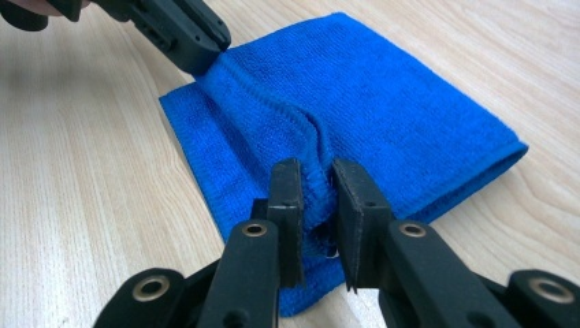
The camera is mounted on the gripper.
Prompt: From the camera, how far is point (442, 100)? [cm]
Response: 15.1

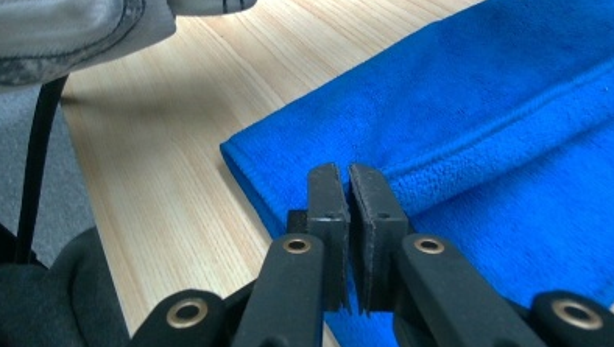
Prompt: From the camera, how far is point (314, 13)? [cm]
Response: 25.5

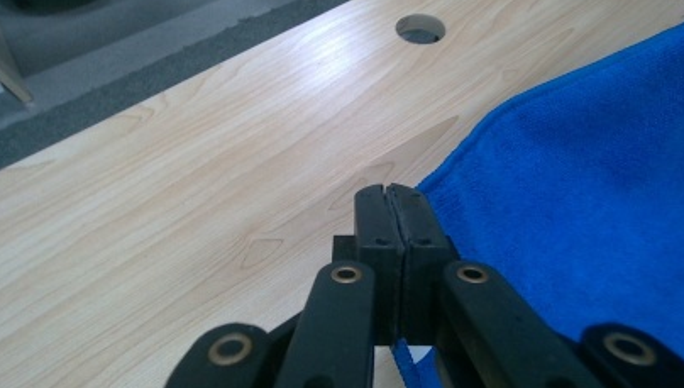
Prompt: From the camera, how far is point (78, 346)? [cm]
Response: 21.3

